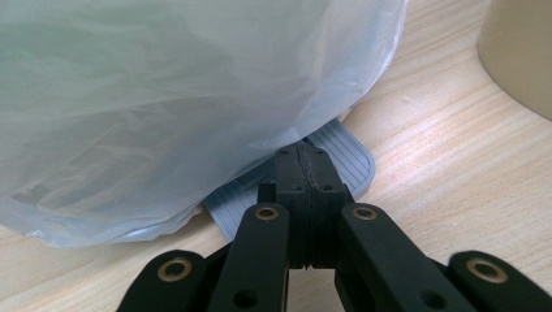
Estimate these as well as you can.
lens-to-white plastic bag at pixel x=162, y=98 distance: 58 mm
pixel x=240, y=139 depth: 90 mm
pixel x=432, y=142 z-depth: 129 mm
pixel x=169, y=133 depth value: 73 mm
depth to pixel x=193, y=131: 77 mm
